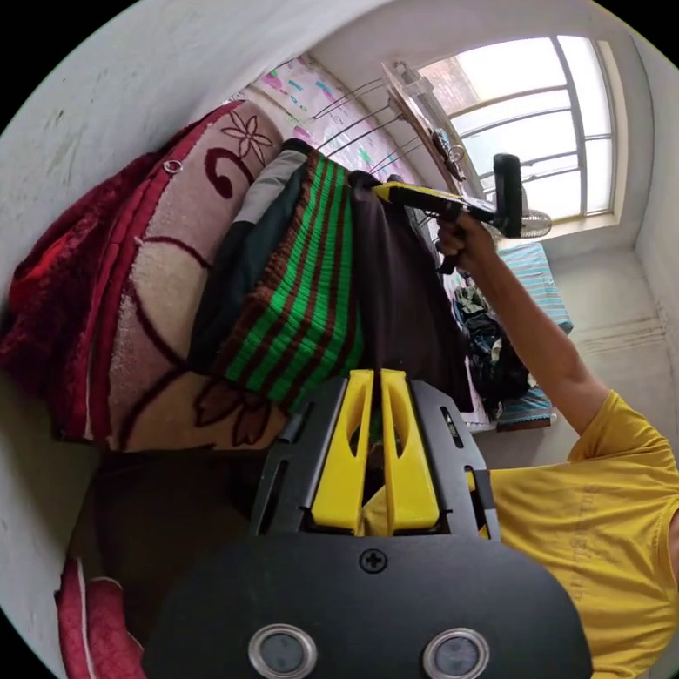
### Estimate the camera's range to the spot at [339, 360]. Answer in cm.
The camera is 22.6 cm from the spot at [339, 360].

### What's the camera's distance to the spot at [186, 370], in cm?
It's 22.0 cm away.

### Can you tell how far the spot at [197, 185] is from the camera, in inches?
Estimated at 10.2 in.

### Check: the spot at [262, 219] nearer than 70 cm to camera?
Yes

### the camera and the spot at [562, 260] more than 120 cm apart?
Yes

